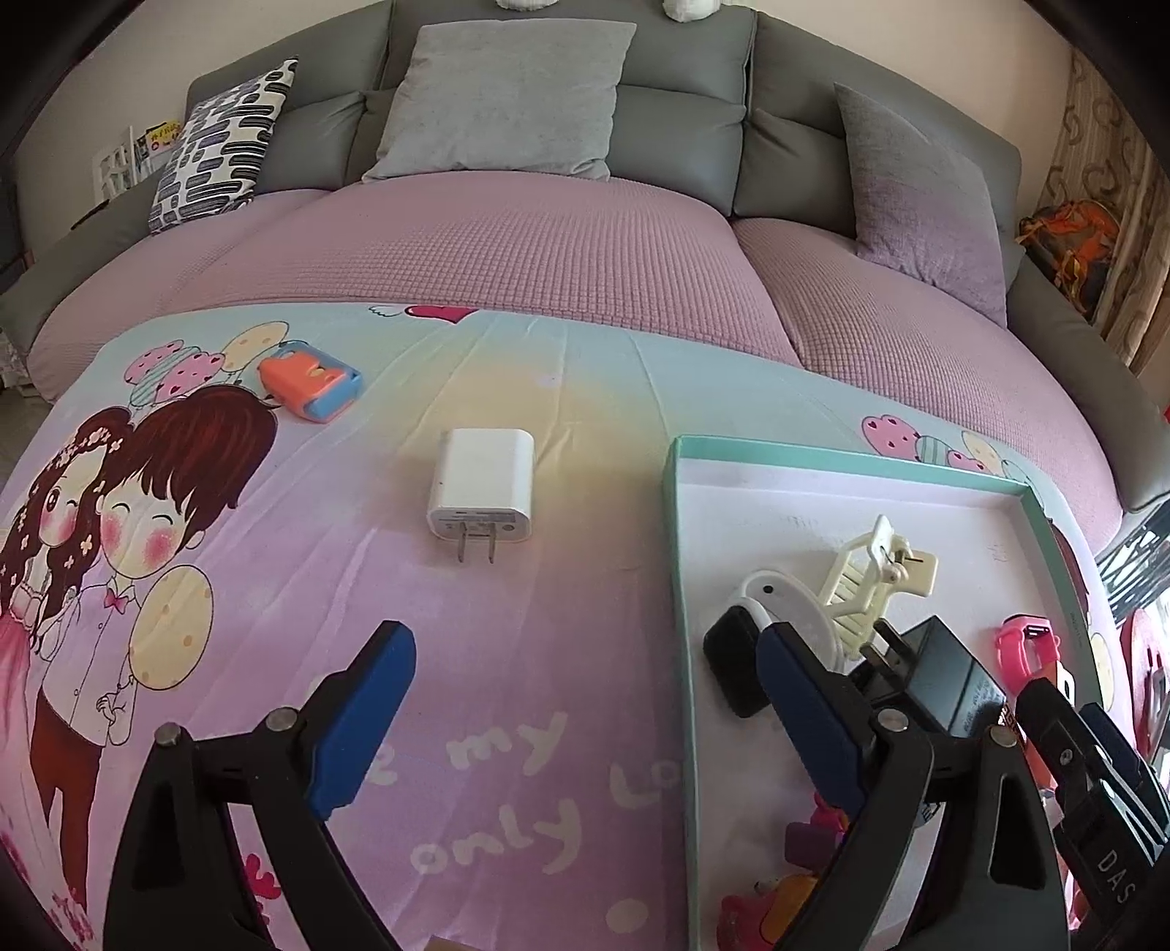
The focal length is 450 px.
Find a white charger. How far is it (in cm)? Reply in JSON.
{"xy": [482, 487], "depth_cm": 17.5}
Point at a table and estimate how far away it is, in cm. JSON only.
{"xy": [570, 410], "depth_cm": 23.5}
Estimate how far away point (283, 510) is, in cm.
18.0
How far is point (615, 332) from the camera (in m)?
0.292
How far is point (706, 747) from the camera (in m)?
0.141
